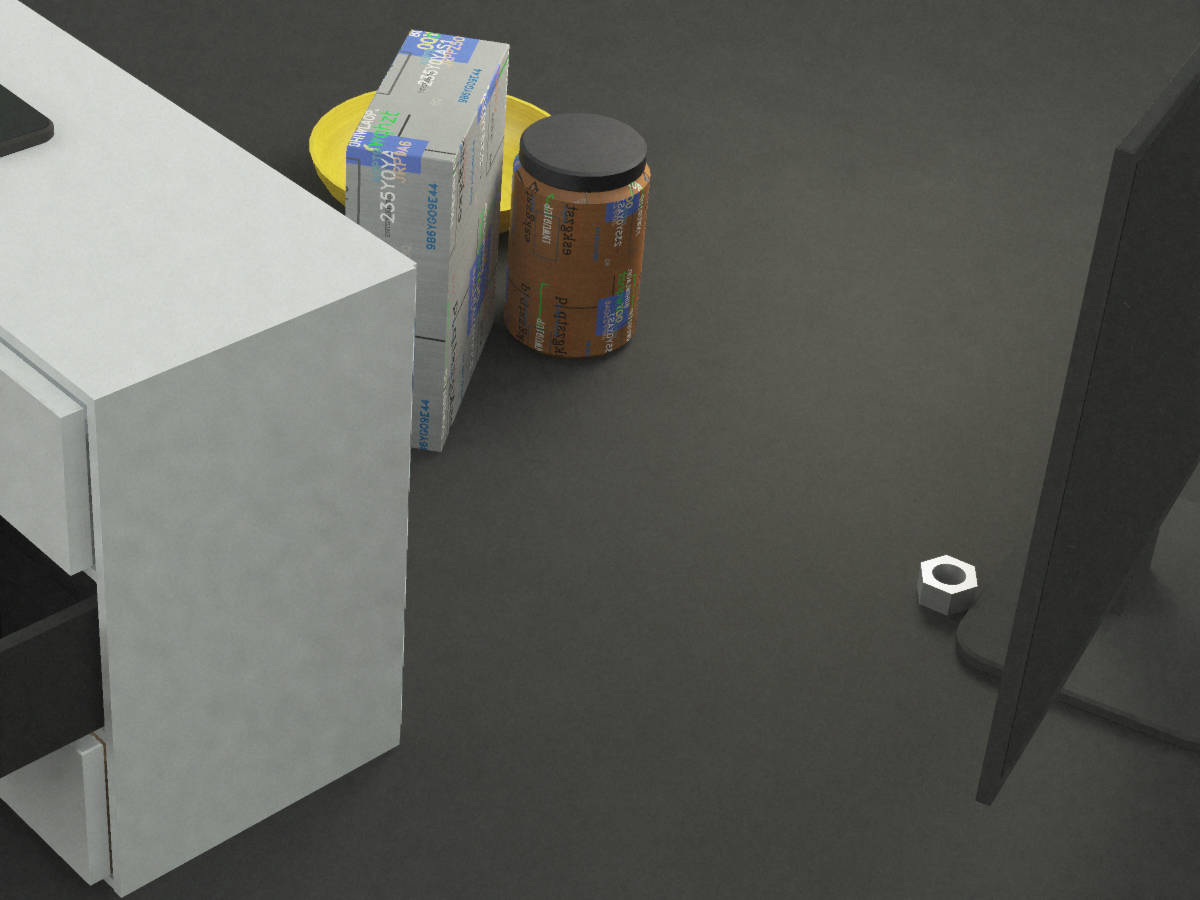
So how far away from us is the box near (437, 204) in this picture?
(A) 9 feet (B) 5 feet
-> (B)
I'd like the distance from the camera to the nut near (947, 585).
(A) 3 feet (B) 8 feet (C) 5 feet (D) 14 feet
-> (C)
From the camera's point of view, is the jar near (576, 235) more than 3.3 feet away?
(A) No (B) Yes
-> (B)
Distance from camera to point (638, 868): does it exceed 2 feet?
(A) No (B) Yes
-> (B)
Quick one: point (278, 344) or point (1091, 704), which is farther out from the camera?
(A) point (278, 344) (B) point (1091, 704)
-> (B)
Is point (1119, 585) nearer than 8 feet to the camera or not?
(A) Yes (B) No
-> (A)
